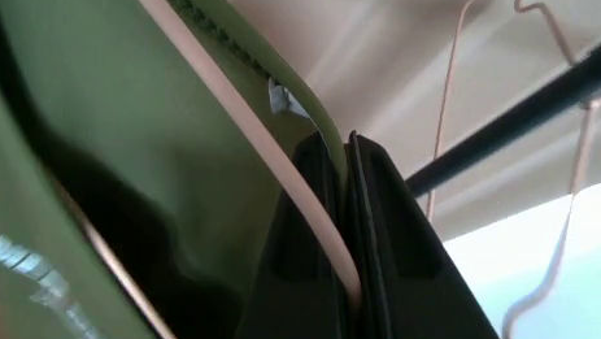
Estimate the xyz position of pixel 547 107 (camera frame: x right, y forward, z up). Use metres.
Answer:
(0.158, 0.267, 0.040)

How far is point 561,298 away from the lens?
0.943 metres

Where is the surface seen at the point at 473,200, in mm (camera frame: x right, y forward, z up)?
(444, 1077, -81)

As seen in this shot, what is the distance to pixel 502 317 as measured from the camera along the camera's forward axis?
41.57 inches

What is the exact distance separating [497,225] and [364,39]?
738mm

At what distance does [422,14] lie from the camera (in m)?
0.573

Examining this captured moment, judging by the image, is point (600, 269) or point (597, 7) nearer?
point (597, 7)

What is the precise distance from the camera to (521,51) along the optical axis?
2.201ft

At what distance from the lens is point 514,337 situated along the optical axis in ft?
3.370

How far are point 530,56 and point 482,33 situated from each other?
0.432ft

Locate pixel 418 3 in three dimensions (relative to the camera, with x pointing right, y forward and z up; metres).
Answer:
(0.155, 0.548, 0.218)

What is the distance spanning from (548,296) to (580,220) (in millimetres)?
194

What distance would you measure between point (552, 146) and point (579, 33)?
0.889 ft

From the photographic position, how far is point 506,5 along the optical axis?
56.9 cm

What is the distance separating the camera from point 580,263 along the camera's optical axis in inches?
36.02

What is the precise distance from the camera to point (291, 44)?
1.917 feet

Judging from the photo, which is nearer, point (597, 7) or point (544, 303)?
point (597, 7)

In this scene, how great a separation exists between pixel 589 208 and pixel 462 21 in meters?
0.600

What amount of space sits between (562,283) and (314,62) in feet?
2.548

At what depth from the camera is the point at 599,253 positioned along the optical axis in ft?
2.906
